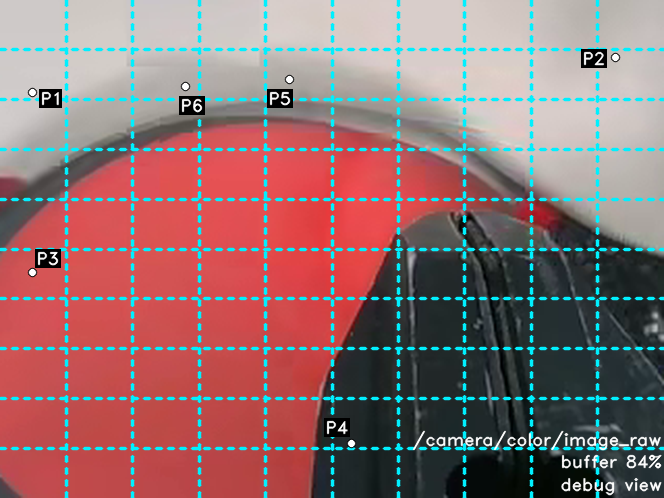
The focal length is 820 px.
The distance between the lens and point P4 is 6.6 cm.
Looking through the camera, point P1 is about 36.9 cm away.
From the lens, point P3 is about 24.6 cm away.
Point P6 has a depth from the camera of 35.2 cm.
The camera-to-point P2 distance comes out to 31.5 cm.
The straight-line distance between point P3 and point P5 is 14.2 cm.
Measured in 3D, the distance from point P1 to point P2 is 25.2 cm.
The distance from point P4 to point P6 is 30.5 cm.
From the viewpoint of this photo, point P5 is 34.3 cm away.
